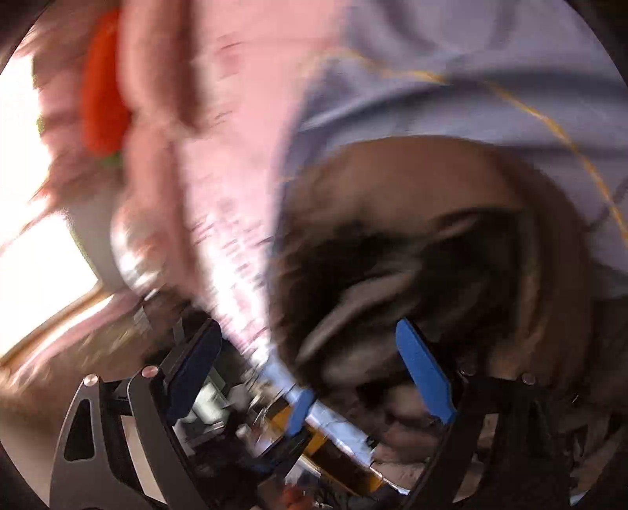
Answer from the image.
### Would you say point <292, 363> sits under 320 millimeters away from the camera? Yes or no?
Yes.

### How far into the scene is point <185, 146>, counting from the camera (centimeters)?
Roughly 49.2 centimeters.

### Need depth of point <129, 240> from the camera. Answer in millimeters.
Roughly 665 millimeters.

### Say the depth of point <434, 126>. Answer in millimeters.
Roughly 147 millimeters.

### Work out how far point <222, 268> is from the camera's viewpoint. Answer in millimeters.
Roughly 606 millimeters.

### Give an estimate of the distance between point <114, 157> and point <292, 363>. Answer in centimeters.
Roughly 98.6 centimeters.

